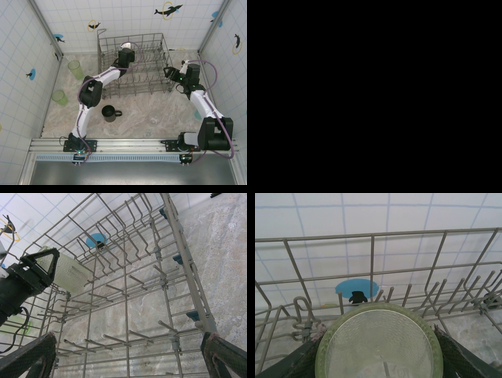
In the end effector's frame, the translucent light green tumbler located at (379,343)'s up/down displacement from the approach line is 3 mm down.
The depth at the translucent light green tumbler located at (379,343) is 96 mm.
